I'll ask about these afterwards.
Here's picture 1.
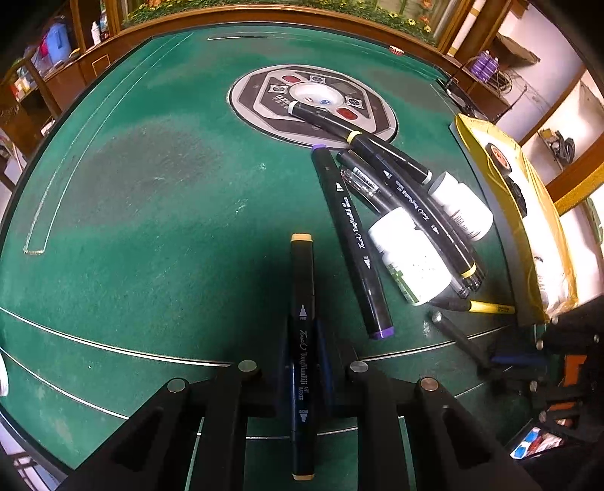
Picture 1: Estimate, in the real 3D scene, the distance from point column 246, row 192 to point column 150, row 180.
about 8.2 cm
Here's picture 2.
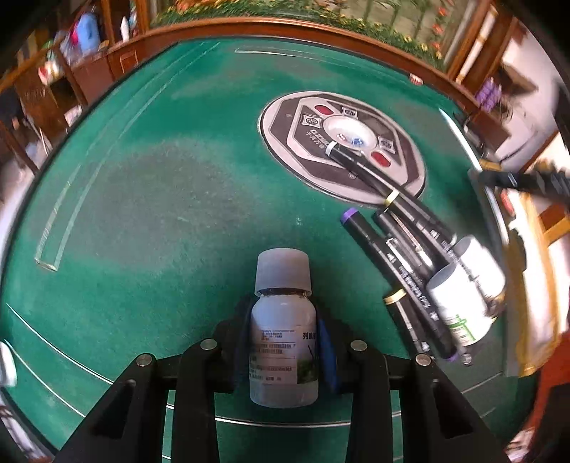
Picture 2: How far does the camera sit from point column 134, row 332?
about 11.2 cm
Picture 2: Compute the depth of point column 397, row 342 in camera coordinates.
about 12.9 cm
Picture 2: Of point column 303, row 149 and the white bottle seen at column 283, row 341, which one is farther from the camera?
point column 303, row 149
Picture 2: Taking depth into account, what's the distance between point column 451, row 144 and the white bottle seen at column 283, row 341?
about 39.6 cm
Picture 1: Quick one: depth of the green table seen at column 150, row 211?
about 14.1 cm
